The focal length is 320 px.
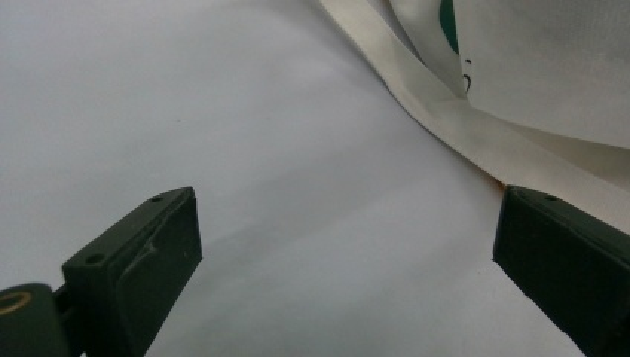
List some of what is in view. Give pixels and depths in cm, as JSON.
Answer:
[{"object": "bag strap", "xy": [446, 118], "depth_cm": 17.1}]

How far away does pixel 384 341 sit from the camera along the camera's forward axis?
136 millimetres

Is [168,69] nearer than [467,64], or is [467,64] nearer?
[467,64]

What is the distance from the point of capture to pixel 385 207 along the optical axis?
0.511 feet

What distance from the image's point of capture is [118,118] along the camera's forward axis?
139 millimetres

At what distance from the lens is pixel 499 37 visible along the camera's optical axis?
3.89 inches

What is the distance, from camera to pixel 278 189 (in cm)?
14.6

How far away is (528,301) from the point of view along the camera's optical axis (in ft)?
0.518

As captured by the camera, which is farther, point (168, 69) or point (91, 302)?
point (168, 69)

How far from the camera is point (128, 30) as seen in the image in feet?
0.502

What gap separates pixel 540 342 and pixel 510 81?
12.7 centimetres

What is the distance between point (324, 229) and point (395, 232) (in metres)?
0.035

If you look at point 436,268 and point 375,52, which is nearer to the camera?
point 436,268

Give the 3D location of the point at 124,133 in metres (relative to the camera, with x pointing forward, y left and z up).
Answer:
(0.138, 0.082, 0.020)

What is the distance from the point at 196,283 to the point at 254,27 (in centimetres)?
13.0

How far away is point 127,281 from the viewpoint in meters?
0.061

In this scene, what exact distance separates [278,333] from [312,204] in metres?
0.055

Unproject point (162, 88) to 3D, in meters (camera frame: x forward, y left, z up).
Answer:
(0.148, 0.070, 0.042)
